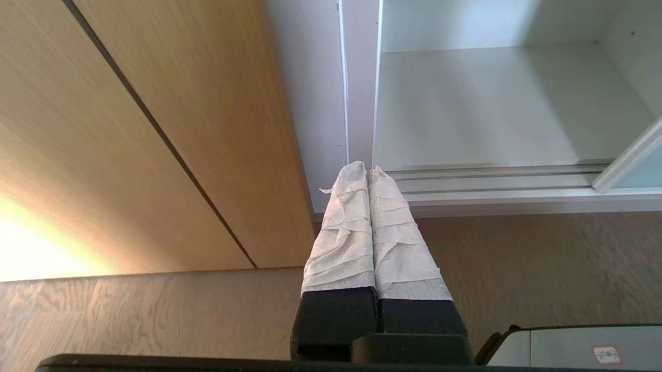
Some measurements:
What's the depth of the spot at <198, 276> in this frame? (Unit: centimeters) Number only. 83.4
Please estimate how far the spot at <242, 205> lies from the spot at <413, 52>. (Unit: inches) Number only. 35.8
